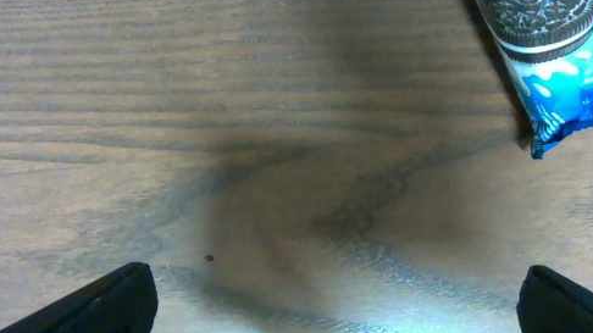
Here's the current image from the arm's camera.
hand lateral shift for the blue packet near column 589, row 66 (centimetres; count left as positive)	-8.4
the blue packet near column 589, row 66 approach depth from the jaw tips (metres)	0.055
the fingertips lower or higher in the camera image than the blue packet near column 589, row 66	lower
